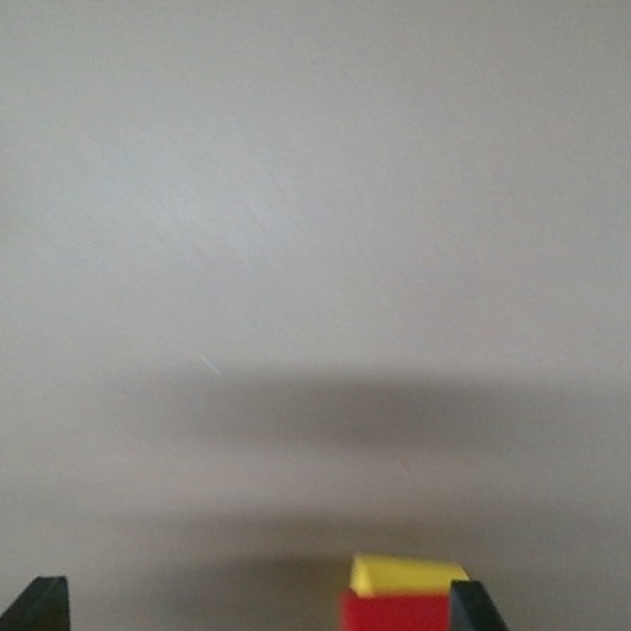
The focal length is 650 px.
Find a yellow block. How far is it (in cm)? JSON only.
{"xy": [380, 575], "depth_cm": 28.3}
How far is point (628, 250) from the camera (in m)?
0.282
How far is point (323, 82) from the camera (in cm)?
27.5
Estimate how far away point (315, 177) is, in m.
0.279
